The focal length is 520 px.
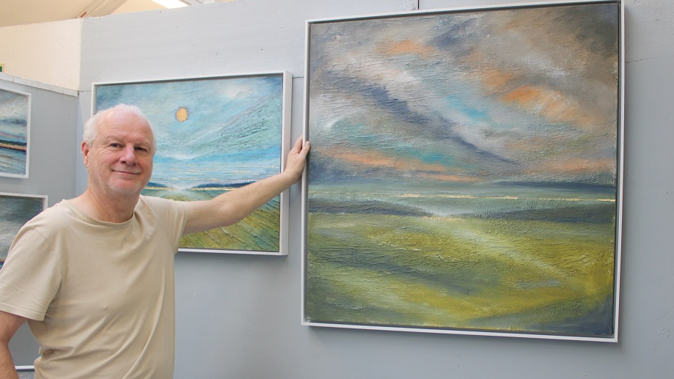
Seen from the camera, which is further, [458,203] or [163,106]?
[163,106]

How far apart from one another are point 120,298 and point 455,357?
1173 mm

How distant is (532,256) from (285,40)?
4.14 ft

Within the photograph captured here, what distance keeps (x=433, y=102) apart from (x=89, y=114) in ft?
5.20

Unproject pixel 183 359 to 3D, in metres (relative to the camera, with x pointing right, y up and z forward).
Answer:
(-0.65, -0.72, 2.18)

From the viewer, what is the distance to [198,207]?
188cm

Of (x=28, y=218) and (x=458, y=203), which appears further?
(x=28, y=218)

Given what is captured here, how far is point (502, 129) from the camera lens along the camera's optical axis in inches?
71.7

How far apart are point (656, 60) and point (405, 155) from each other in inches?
35.8

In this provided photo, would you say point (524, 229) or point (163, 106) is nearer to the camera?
point (524, 229)

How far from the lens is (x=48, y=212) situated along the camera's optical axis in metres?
1.47

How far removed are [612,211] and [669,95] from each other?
444mm

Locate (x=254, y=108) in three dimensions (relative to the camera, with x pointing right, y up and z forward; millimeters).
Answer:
(-334, 325, 2081)

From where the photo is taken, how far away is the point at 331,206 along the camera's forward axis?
6.41 ft

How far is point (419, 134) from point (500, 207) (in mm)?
383

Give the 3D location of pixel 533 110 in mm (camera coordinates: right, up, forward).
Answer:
(682, 275, 1800)

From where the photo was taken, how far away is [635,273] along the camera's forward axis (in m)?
1.78

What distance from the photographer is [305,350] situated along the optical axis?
80.2 inches

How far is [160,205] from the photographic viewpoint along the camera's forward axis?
180 centimetres

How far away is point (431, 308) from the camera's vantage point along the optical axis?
1.87m

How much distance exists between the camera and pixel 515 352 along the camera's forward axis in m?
1.86
